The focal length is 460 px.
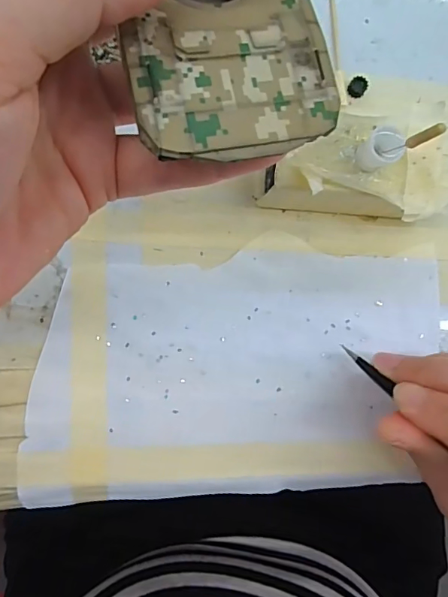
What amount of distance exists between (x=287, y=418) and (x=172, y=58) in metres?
0.157

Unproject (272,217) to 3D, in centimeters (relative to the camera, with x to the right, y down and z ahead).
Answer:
(2.3, -3.8, 21.7)

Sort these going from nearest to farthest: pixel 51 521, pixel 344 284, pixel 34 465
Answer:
pixel 34 465 → pixel 344 284 → pixel 51 521

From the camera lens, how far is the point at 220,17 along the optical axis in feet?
0.373

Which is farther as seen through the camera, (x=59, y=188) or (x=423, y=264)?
(x=423, y=264)

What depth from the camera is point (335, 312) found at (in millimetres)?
218

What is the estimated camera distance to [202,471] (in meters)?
0.205

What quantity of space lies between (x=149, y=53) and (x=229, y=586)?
0.287 meters

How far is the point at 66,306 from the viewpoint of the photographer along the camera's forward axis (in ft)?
0.665

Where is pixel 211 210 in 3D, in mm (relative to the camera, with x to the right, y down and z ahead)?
(-6, -40, 213)

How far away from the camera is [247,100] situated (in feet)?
0.362

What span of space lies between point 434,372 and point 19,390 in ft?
0.550

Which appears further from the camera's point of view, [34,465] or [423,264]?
[423,264]

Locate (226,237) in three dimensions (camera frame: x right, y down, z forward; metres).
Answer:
(0.001, -0.028, 0.213)

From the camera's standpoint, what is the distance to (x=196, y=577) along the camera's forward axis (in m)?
0.282

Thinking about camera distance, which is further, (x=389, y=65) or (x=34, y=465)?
(x=389, y=65)

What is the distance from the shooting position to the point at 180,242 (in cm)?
21.1

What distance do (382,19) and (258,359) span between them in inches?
7.12

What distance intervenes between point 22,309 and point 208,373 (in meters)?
0.086

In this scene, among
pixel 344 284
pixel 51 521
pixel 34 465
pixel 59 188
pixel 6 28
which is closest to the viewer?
pixel 6 28

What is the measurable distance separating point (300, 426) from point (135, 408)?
0.075 metres

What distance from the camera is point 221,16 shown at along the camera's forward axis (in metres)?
0.114

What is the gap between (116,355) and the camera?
204 millimetres
